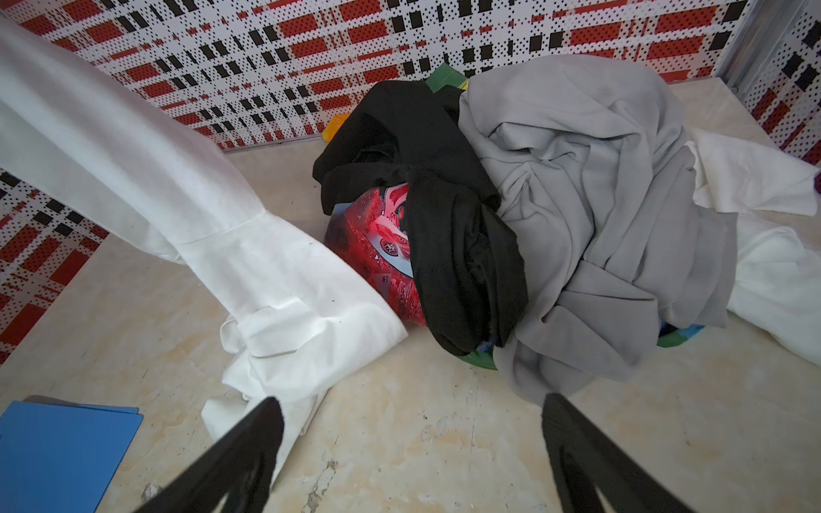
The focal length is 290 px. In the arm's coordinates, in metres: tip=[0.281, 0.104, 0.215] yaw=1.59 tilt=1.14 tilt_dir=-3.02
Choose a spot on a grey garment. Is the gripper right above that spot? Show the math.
Grey garment: pixel (571, 127)
Going straight down, the gripper lands at: (467, 460)
Offset right in the image ≈ 0.116 m
Offset up in the image ≈ 0.186 m
Image right, in the arm's axes = (cos(yaw), sin(yaw)) = (cos(1.59), sin(1.59)) = (-0.019, 1.000)
Image up, in the arm's axes = (-sin(yaw), cos(yaw)) = (-1.000, -0.019)
Move = offset right * image right + offset up * image up = 0.116 * (-0.019, 1.000) + 0.186 * (-1.000, -0.019) = (-0.188, 0.112) m
New position = tip + move = (0.281, 0.104) + (-0.188, 0.112) = (0.093, 0.216) m
Distance to move = sqrt((-0.188)^2 + 0.112^2) = 0.219 m
Lined up (within 0.02 m)? 0.219 >= 0.02, so no
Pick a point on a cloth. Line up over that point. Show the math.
Cloth: pixel (98, 148)
Going straight down, the gripper lands at: (467, 460)
Offset right in the image ≈ -0.176 m
Offset up in the image ≈ 0.129 m
Image right, in the arm's axes = (cos(yaw), sin(yaw)) = (cos(1.59), sin(1.59)) = (-0.019, 1.000)
Image up, in the arm's axes = (-sin(yaw), cos(yaw)) = (-1.000, -0.019)
Move = offset right * image right + offset up * image up = -0.176 * (-0.019, 1.000) + 0.129 * (-1.000, -0.019) = (-0.126, -0.178) m
New position = tip + move = (0.281, 0.104) + (-0.126, -0.178) = (0.155, -0.074) m
Distance to move = sqrt((-0.126)^2 + (-0.178)^2) = 0.218 m
Already lined up (within 0.02 m)? 0.218 >= 0.02, so no
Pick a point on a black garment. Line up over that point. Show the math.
Black garment: pixel (400, 141)
Going straight down, the gripper lands at: (467, 460)
Offset right in the image ≈ -0.027 m
Offset up in the image ≈ 0.253 m
Image right, in the arm's axes = (cos(yaw), sin(yaw)) = (cos(1.59), sin(1.59)) = (-0.019, 1.000)
Image up, in the arm's axes = (-sin(yaw), cos(yaw)) = (-1.000, -0.019)
Move = offset right * image right + offset up * image up = -0.027 * (-0.019, 1.000) + 0.253 * (-1.000, -0.019) = (-0.252, -0.032) m
New position = tip + move = (0.281, 0.104) + (-0.252, -0.032) = (0.029, 0.072) m
Distance to move = sqrt((-0.252)^2 + (-0.032)^2) = 0.254 m
Already lined up (within 0.02 m)? 0.254 >= 0.02, so no
